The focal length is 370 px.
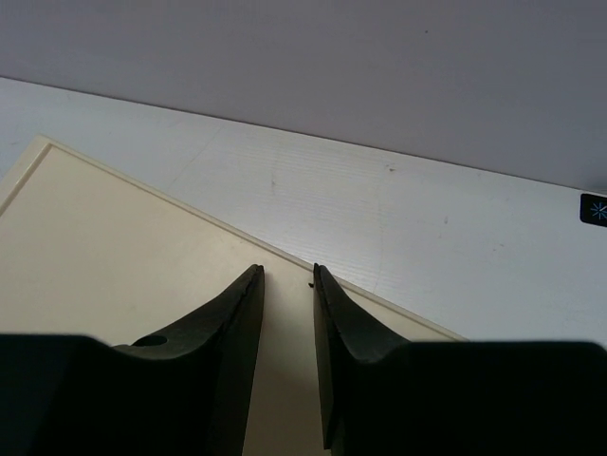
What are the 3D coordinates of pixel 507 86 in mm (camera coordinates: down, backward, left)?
(-115, -289, -160)

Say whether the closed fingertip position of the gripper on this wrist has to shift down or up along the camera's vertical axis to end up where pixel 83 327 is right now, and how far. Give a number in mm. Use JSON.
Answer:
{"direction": "down", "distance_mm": 20}

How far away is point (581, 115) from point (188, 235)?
32.6 cm

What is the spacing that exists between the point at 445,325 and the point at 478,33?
258 millimetres

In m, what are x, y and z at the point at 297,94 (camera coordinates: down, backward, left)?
(-0.135, -0.360, 0.006)

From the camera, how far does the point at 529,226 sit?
1.282 ft

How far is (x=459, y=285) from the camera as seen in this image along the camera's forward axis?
379mm

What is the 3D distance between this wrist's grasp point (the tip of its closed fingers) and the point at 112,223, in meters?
0.076

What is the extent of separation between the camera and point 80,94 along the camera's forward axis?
44.9 centimetres

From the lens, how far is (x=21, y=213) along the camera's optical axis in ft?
0.512

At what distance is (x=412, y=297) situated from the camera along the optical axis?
1.238ft

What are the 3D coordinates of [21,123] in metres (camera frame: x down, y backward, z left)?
(-0.132, -0.441, 0.340)

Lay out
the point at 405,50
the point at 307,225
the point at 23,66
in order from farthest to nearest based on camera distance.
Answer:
the point at 23,66 > the point at 307,225 > the point at 405,50

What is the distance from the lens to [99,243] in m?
0.151

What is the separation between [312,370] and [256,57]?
0.280 meters

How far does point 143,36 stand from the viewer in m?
0.330

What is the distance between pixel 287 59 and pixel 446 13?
0.131 m

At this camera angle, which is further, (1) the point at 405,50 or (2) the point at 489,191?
(2) the point at 489,191

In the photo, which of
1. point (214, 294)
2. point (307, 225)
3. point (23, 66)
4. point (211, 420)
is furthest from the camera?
point (23, 66)

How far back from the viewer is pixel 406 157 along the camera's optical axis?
41.3 cm

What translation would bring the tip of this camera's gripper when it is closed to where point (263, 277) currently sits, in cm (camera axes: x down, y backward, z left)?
(0.1, -0.1, 1.0)

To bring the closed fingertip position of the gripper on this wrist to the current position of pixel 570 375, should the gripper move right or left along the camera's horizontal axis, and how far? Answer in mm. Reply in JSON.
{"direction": "right", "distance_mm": 29}

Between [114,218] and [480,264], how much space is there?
0.350m

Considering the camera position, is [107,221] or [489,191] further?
[489,191]

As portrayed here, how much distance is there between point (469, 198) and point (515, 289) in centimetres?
10.5

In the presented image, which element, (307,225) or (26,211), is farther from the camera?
(307,225)

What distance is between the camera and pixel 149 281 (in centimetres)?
14.7
